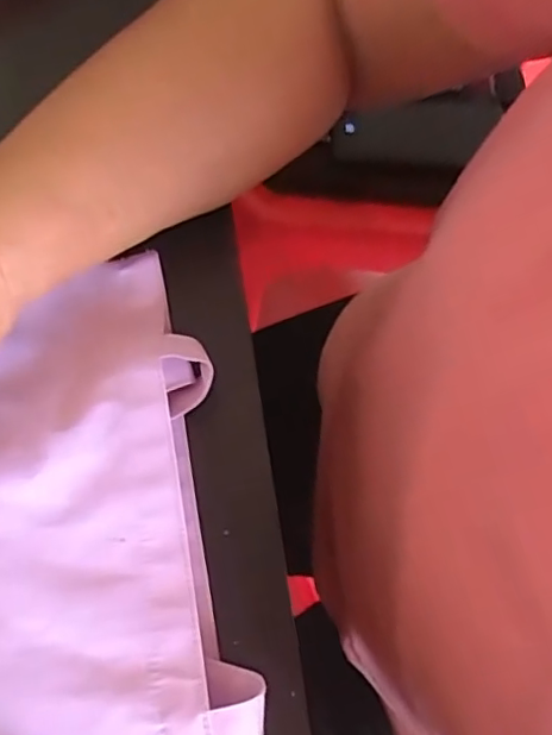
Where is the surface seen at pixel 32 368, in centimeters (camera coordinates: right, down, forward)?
(-10.3, 0.1, 28.1)

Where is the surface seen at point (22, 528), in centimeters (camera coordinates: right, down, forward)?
(-9.6, 6.1, 24.9)

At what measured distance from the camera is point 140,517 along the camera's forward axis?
253 mm

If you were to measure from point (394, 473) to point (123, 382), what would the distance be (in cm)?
12.4

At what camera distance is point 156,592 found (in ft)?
0.805

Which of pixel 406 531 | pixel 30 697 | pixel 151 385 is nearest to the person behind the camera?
pixel 30 697

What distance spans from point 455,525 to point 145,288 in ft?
0.522

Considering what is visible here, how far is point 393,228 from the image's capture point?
67.8 centimetres

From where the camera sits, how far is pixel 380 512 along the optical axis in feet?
1.050

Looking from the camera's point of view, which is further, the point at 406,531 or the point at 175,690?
the point at 406,531

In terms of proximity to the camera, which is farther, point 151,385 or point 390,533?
point 390,533

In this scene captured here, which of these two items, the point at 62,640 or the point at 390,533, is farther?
the point at 390,533

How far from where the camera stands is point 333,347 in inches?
17.00

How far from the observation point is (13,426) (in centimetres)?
26.4

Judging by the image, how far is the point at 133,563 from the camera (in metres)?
0.249

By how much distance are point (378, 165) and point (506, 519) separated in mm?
470

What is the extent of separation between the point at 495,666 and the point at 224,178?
0.723 ft

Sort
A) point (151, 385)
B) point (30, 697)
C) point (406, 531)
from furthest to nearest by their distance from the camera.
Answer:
point (406, 531) → point (151, 385) → point (30, 697)

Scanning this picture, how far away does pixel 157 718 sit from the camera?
22.4cm

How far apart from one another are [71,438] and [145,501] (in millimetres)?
38

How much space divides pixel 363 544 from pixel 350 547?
0.018 m

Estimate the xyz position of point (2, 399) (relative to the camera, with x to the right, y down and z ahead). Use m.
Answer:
(-0.112, 0.013, 0.272)

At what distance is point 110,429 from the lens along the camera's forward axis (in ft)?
0.860
